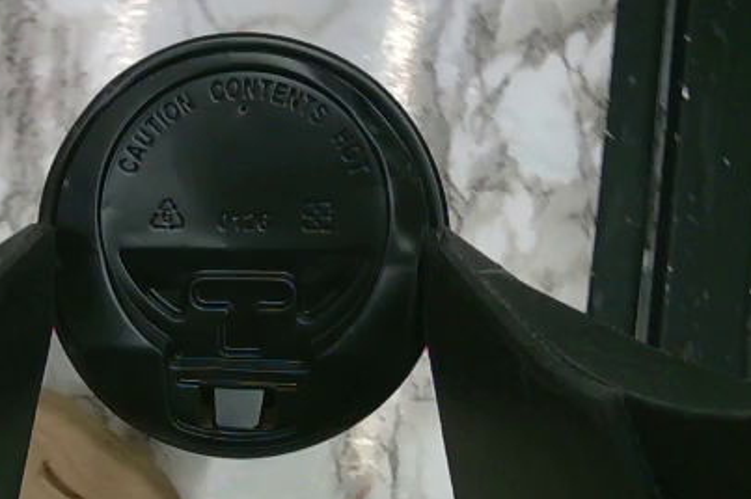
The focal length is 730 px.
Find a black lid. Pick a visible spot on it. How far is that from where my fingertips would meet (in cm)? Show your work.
Where the fingertips would meet: pixel (240, 248), depth ≈ 14.9 cm
Black lid: pixel (243, 198), depth ≈ 14.7 cm
Forward = object depth − fingertip depth = 14.7 − 14.9 = -0.2 cm
Right of the fingertips ≈ 0.1 cm
Down from the fingertips ≈ -1.0 cm
Total distance = √(forward² + right² + down²) = √((-0.2)² + 0.1² + (-1.0)²) = 1.0 cm
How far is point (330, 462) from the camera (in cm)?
30.4
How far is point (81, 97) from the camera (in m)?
0.30
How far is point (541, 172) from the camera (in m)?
0.32
